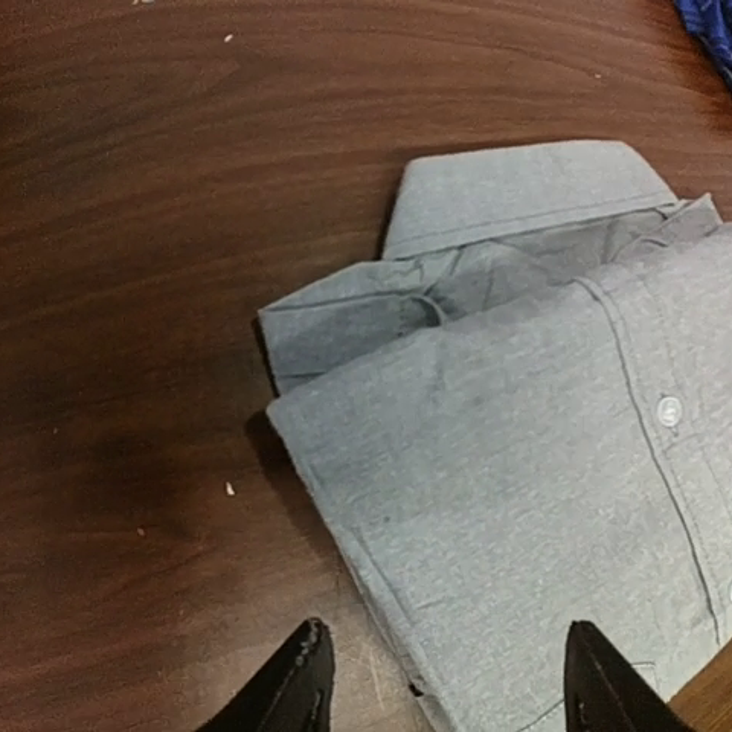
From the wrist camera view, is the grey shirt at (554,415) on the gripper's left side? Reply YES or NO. NO.
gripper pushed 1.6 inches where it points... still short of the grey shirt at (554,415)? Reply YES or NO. YES.
